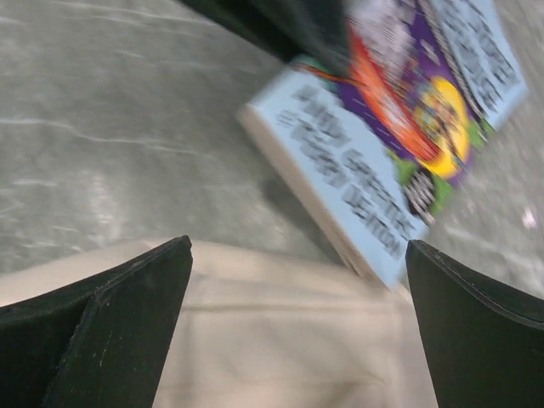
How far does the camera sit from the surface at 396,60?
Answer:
19.2 centimeters
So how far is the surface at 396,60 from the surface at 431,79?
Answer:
3.3 centimeters
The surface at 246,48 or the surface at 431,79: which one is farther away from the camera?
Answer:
The surface at 246,48
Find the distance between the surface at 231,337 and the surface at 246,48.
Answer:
21.4 centimeters
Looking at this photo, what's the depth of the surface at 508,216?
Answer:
26.8 centimeters
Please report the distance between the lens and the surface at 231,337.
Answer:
24.1 centimeters
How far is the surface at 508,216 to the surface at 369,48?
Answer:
18.3 centimeters
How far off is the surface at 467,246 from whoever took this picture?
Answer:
26.4 centimeters
